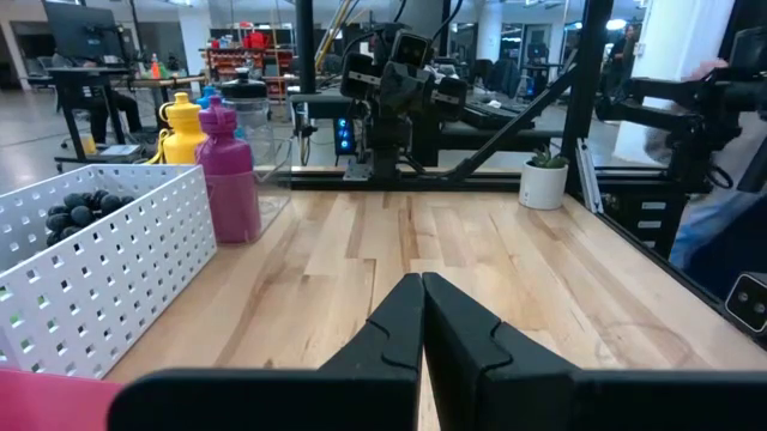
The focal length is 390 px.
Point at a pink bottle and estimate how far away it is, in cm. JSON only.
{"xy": [224, 157], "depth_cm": 49.2}
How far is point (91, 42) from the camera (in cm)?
350.5
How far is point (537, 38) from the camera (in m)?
4.168
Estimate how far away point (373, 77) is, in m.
0.618
